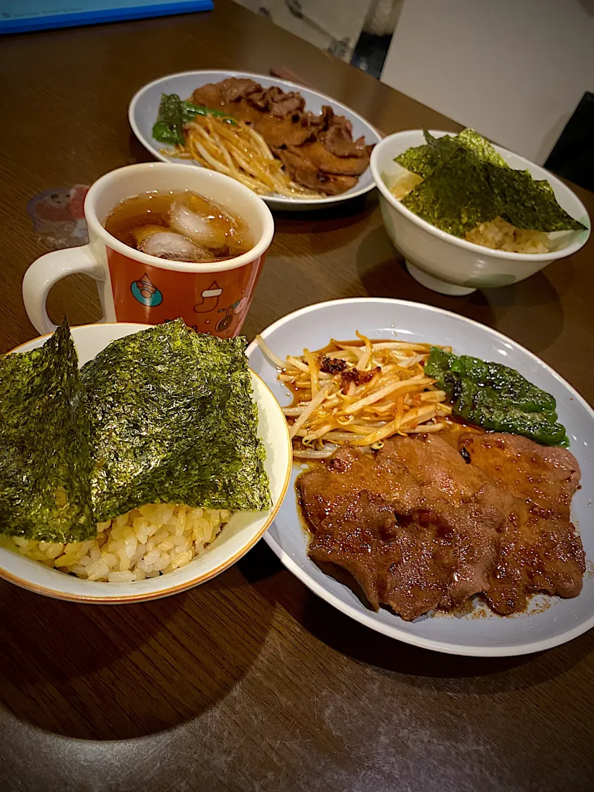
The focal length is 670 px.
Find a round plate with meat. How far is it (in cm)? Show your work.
Position in the image: (278, 123)
Edges: (130, 101), (368, 168)
Size in pixels = sqrt((368 - 130)^2 + (168 - 101)^2) = 247 px
Physical size ≈ 19.1 cm
Distance = focal length * physical size / size in pixels = 670 * 19.1 / 247 = 51.8 cm
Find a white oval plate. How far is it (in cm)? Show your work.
Position in the image: (194, 80)
Edges: (135, 94), (370, 170)
Size in pixels = sqrt((370 - 135)^2 + (170 - 94)^2) = 247 px
Physical size ≈ 19.2 cm
Distance = focal length * physical size / size in pixels = 670 * 19.2 / 247 = 52.1 cm
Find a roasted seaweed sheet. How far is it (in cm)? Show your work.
Position in the image: (173, 423)
Edges: (126, 337), (219, 507)
Size in pixels = sqrt((219 - 126)^2 + (507 - 337)^2) = 194 px
Physical size ≈ 7.2 cm
Distance = focal length * physical size / size in pixels = 670 * 7.2 / 194 = 24.9 cm
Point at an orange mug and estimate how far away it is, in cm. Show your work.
Position in the image: (153, 274)
Edges: (25, 274), (270, 241)
Size in pixels = sqrt((270 - 25)^2 + (274 - 241)^2) = 247 px
Physical size ≈ 11.2 cm
Distance = focal length * physical size / size in pixels = 670 * 11.2 / 247 = 30.4 cm
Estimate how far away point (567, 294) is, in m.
0.506
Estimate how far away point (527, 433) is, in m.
0.382
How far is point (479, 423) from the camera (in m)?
0.388
